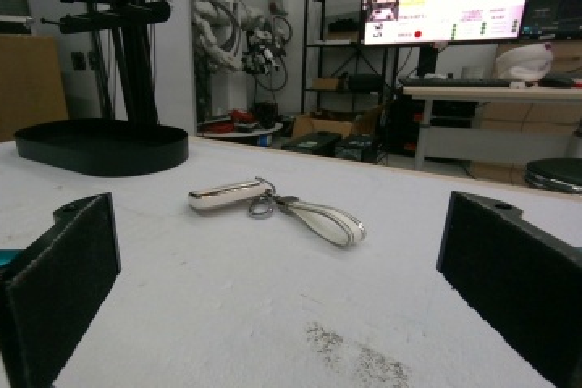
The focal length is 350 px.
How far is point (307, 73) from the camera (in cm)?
337.1
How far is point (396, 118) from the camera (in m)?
2.55
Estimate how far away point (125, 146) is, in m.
0.55
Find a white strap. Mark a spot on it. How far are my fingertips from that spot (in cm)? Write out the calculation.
Where the fingertips would meet: at (268, 214), depth: about 11.2 cm
White strap: at (351, 233), depth: about 24.6 cm
Ahead = object depth - fingertip depth = 24.6 - 11.2 = 13.4 cm
Right of the fingertips: about 6.9 cm
Down from the fingertips: about 2.2 cm
Total distance = sqrt(ahead^2 + right^2 + down^2) = sqrt(13.4^2 + 6.9^2 + 2.2^2) = 15.2 cm
